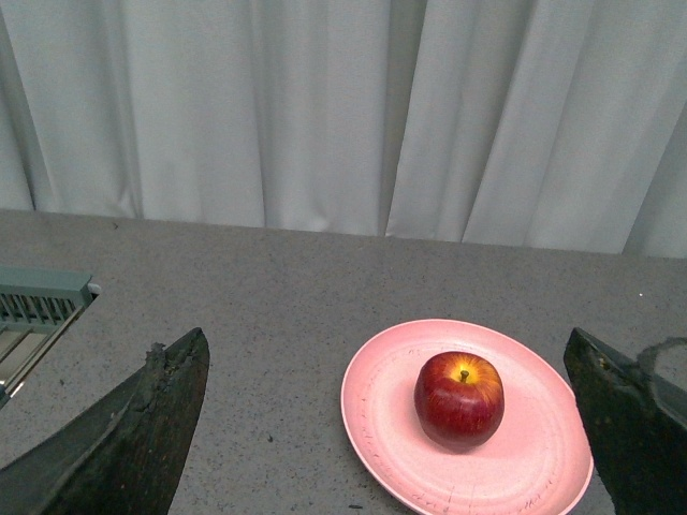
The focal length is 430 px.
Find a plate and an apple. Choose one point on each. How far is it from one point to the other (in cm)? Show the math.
Plate: pixel (532, 469), depth ≈ 37.0 cm
Apple: pixel (458, 386), depth ≈ 35.6 cm
Gap in the image plane ≈ 10.3 cm
Depth gap = 37.0 − 35.6 = 1.4 cm
Distance = √(gap in the image plane² + depth gap²) = √(10.3² + 1.4²) = 10.4 cm
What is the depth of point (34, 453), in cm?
6.3
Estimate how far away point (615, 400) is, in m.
0.082
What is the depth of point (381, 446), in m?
0.380
